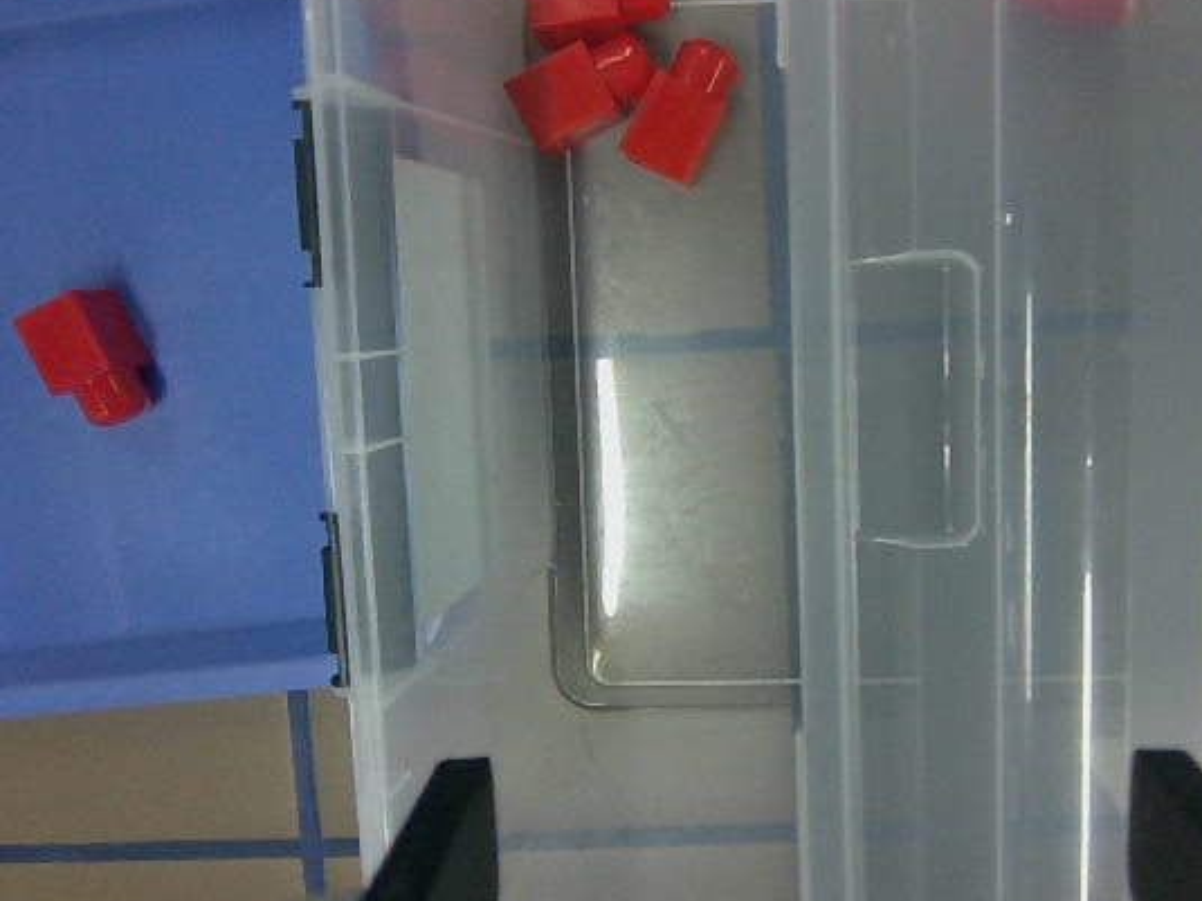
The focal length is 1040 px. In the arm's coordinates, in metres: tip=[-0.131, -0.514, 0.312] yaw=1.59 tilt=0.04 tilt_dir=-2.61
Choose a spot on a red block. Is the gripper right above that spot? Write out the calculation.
Red block: at (86, 351)
Where the gripper would land: (772, 477)
Error right in the image ≈ -0.293 m
Error up in the image ≈ 0.063 m
Image right, in the arm's axes = (cos(yaw), sin(yaw)) = (cos(1.59), sin(1.59)) = (-0.019, 1.000)
Image up, in the arm's axes = (-sin(yaw), cos(yaw)) = (-1.000, -0.019)
Move = error right × image right + error up × image up = -0.293 × (-0.019, 1.000) + 0.063 × (-1.000, -0.019) = (-0.057, -0.294) m
New position = tip + move = (-0.131, -0.514) + (-0.057, -0.294) = (-0.188, -0.808) m
Distance to move = √((-0.057)² + (-0.294)²) = 0.299 m
Lined up (within 0.02 m)? 0.299 ≥ 0.02, so no
